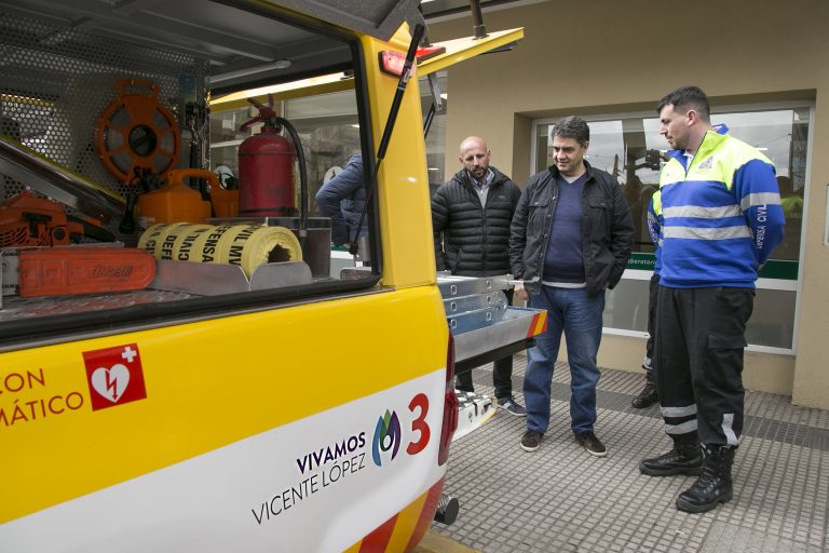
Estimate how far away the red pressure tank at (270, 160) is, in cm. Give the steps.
Edge pixels: (266, 105), (266, 216)
Physical size ≈ 34.8 cm
Size in pixels = 216 - 105 = 111 px
Focal length ≈ 630 px
Depth = focal length * physical size / size in pixels = 630 * 34.8 / 111 = 197.5 cm
